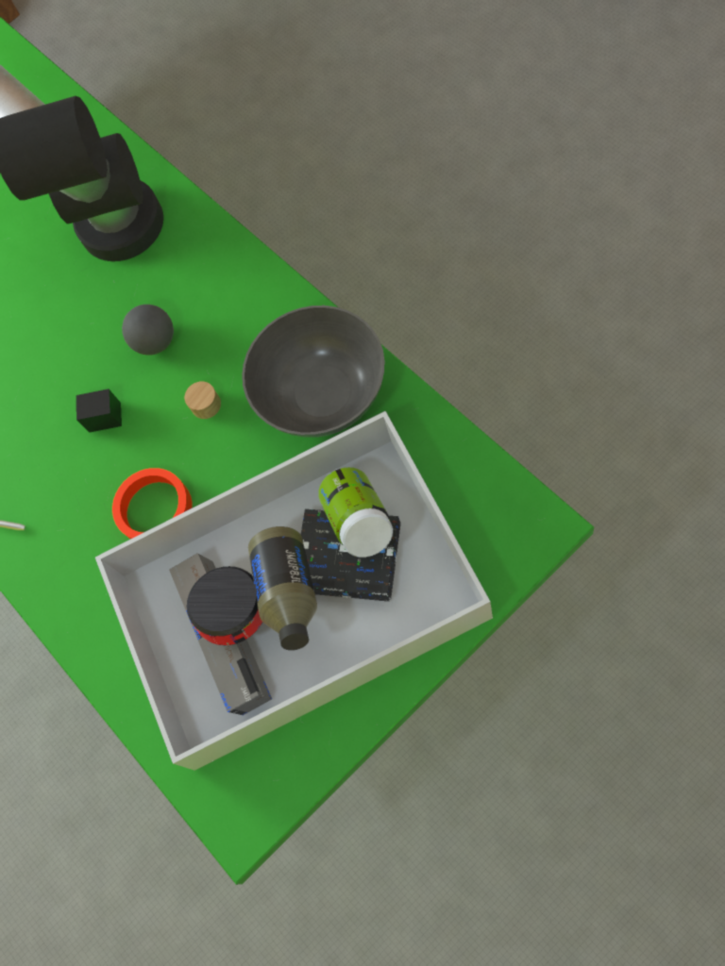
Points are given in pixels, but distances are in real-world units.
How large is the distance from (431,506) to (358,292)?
108.5 cm

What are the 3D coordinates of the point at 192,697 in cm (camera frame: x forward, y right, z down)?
(116.1, -19.8, 25.0)

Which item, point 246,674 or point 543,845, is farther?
point 543,845

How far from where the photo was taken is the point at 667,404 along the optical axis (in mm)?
1924

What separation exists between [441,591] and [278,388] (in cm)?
33.9

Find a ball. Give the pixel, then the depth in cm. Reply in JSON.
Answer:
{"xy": [147, 329], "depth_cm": 128.9}

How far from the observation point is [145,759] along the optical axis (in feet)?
3.761

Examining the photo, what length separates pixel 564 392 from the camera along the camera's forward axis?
77.39 inches

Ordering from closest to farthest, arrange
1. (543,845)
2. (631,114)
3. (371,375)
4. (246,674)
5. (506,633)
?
1. (246,674)
2. (371,375)
3. (543,845)
4. (506,633)
5. (631,114)

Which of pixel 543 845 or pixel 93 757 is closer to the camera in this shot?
pixel 543 845

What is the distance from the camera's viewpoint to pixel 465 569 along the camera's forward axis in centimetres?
110.6

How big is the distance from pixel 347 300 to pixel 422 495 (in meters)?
1.021

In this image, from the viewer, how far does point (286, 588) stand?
1.049 m

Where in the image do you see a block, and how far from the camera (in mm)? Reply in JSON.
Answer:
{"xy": [98, 410], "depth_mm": 1279}

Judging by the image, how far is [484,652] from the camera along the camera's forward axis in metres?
1.805

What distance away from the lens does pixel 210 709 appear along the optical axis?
115.3 centimetres

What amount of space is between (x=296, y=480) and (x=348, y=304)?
977mm

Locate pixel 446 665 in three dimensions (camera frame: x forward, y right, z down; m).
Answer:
(1.132, 0.095, 0.207)

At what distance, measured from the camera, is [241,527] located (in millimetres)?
1230
